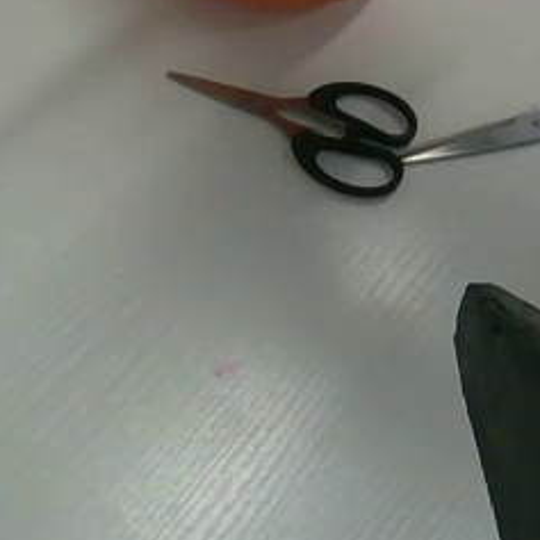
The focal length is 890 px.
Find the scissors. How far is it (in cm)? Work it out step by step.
Pixel: (317, 112)
Opposite edges: (186, 88), (398, 152)
Size in pixels = √((398 − 186)² + (152 − 88)²) = 221 px
Physical size ≈ 10.1 cm
Depth = focal length × physical size ÷ size in pixels = 890 × 10.1 ÷ 221 = 40.7 cm
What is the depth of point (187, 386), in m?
0.345
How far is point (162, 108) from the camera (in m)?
0.405
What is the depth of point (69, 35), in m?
0.420
